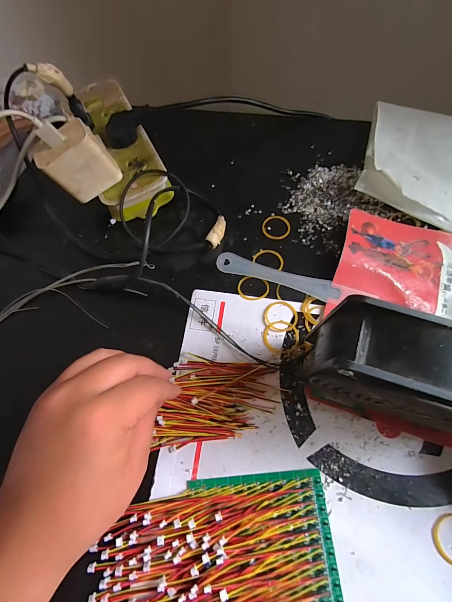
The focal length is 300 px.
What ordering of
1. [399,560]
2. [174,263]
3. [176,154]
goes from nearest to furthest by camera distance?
[399,560]
[174,263]
[176,154]

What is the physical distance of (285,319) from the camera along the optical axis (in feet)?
0.906

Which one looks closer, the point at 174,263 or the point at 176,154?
the point at 174,263

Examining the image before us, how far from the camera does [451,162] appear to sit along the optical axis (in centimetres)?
33.3

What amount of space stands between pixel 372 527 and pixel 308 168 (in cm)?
34.8

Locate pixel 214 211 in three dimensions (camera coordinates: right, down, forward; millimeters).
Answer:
(-12, -100, 331)

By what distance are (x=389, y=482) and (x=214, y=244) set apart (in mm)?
250

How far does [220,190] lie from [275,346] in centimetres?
19.2

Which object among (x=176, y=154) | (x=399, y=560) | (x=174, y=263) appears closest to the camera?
(x=399, y=560)

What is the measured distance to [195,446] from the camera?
0.780 feet

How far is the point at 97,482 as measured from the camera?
0.157 meters

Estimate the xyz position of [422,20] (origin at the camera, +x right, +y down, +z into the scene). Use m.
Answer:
(0.326, -0.466, 0.493)

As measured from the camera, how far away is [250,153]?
361mm

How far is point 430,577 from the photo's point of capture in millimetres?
203

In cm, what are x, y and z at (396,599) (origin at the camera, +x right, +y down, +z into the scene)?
(11.5, 20.2, 20.1)

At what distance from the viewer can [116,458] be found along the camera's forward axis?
0.165 meters

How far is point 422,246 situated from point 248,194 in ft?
0.615

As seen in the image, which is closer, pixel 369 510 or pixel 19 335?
pixel 369 510

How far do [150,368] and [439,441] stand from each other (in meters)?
0.237

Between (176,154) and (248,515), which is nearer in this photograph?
(248,515)

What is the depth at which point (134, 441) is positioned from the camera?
17.9 centimetres

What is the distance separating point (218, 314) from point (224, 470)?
0.129m

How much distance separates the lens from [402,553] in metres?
0.210
